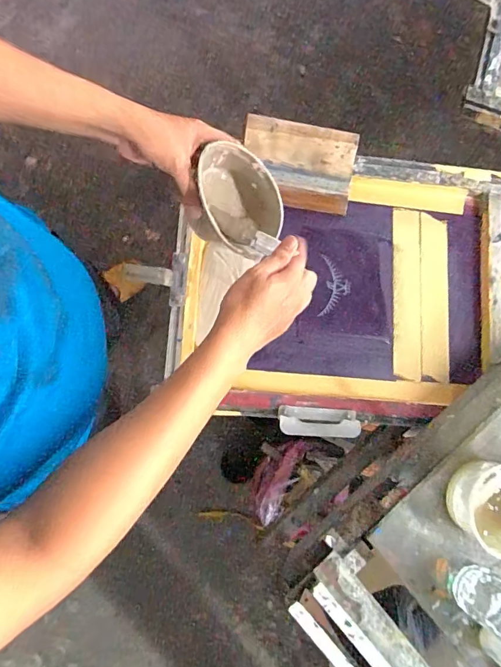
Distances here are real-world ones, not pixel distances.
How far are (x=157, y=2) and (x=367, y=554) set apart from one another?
1.713 metres

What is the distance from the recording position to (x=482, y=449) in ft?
1.873

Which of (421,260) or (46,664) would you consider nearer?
(421,260)

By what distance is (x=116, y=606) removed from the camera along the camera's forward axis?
1216mm

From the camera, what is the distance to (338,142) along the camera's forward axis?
687 mm

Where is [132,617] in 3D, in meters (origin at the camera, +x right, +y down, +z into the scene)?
(-0.339, 0.819, 1.219)

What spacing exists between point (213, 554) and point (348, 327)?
35.57 inches

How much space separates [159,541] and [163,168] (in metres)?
1.106

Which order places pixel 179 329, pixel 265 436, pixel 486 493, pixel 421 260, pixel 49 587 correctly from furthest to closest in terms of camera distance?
pixel 265 436
pixel 421 260
pixel 179 329
pixel 486 493
pixel 49 587

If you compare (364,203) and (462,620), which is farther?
(364,203)

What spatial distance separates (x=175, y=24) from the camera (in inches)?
58.35

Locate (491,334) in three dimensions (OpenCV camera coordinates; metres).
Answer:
(0.396, 0.002, 0.694)

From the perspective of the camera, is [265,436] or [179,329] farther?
[265,436]

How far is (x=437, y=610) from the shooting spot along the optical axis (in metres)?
0.536

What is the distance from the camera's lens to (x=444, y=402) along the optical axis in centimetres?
66.3

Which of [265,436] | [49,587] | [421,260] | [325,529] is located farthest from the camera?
[265,436]

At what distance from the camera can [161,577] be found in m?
1.243

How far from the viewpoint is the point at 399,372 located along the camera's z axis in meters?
0.688

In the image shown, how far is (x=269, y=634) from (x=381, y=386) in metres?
1.009

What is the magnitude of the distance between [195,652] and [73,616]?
1.198ft

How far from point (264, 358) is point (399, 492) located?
27.7 cm

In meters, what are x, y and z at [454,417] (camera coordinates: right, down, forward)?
(0.303, 0.126, 0.623)

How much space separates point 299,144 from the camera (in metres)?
0.692
